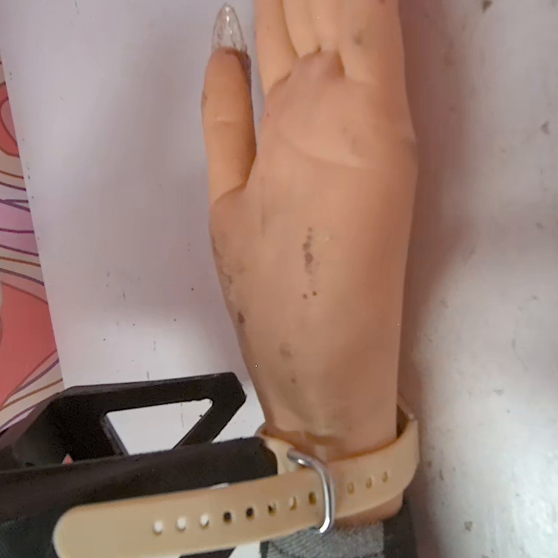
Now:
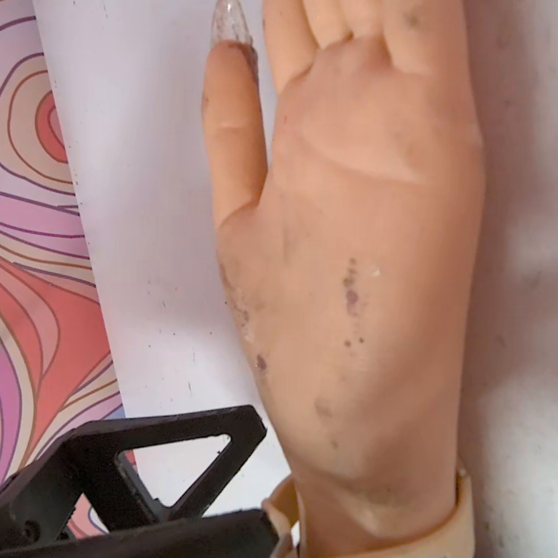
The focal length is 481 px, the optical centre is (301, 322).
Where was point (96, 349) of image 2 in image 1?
[40, 349]
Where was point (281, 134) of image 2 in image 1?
[268, 123]
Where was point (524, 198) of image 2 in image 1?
[464, 184]
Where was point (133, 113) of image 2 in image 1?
[100, 107]
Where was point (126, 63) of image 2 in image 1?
[96, 60]
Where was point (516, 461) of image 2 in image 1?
[455, 404]
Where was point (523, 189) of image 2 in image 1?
[463, 177]
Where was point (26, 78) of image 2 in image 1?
out of view
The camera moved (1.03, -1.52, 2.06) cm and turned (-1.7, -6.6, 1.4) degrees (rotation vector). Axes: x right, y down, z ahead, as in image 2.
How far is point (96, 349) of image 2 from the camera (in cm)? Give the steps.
Match in image 1: (40, 349)
Lens distortion: small
Corrected for the turn = (40, 349) rotated by (1.7, 6.6, -1.4) degrees = (109, 339)
Shift in x = 109 - 96 = 13 px
Pixels from centre = 109 - 301 = -192 px
Depth = (focal length × move right - pixels from centre × move ahead) / shift = (481 × 1.03 - (-192) × 2.06) / 13 = (495.43 - (-395.52)) / 13 = 890.95 / 13 = 68.5 cm
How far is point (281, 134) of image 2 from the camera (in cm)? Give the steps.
Match in image 1: (268, 123)
Lens distortion: small, but non-square pixels can throw off triangulation
Depth by eye ≈ 11.9 cm
